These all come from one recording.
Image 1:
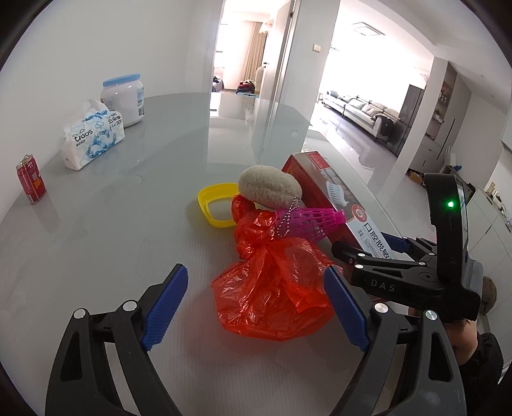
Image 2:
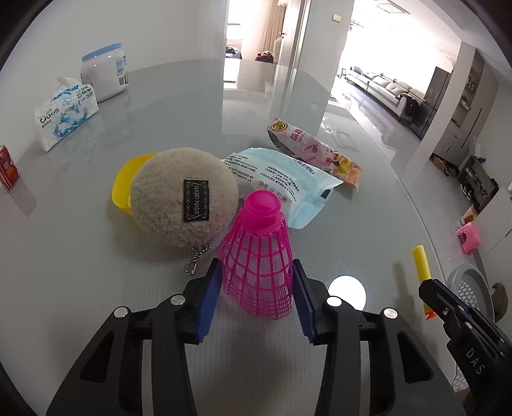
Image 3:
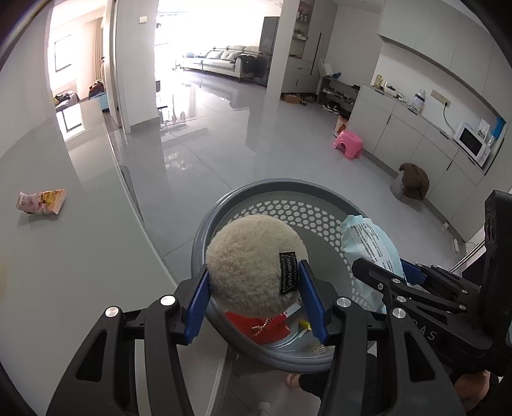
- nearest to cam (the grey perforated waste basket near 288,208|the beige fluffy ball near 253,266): the beige fluffy ball
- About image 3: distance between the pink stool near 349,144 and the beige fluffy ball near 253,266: 85 inches
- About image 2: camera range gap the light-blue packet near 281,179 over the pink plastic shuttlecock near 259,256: 2 inches
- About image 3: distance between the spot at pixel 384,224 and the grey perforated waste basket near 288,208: 55 inches
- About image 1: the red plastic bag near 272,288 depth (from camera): 6 inches
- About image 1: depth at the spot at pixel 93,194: 10 inches
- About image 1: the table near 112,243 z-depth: 8 inches
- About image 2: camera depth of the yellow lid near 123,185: 6 inches
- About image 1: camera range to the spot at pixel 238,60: 172 inches
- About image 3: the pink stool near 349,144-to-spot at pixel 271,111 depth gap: 25 inches
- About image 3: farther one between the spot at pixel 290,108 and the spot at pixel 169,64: the spot at pixel 169,64
